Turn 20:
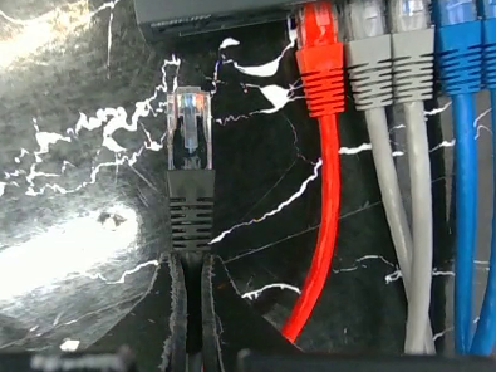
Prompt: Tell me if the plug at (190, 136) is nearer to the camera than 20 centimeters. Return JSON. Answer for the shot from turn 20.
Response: {"estimate": true}

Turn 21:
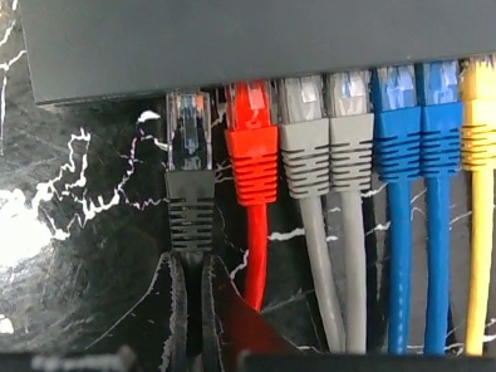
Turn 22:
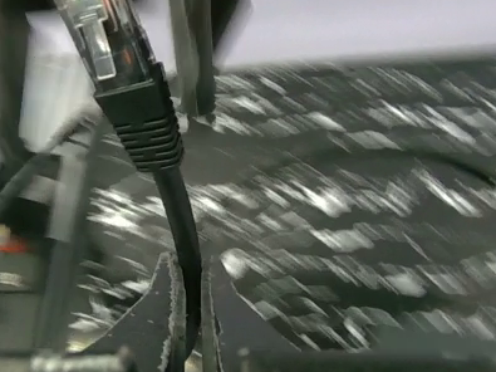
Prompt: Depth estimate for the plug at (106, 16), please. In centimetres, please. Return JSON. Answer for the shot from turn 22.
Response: {"estimate_cm": 9.0}

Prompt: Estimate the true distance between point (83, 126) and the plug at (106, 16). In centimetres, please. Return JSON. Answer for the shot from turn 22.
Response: {"estimate_cm": 64.4}

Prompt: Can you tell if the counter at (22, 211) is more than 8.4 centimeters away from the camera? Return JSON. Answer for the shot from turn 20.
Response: {"estimate": true}

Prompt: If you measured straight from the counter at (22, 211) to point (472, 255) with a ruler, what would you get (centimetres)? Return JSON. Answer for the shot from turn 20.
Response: {"estimate_cm": 16.0}

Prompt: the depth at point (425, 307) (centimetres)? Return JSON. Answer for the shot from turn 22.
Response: {"estimate_cm": 52.5}

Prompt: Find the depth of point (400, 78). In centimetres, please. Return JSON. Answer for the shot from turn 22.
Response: {"estimate_cm": 70.3}

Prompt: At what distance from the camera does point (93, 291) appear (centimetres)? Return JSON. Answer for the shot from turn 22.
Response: {"estimate_cm": 55.5}

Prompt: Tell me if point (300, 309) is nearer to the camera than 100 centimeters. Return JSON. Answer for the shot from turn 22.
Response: {"estimate": true}

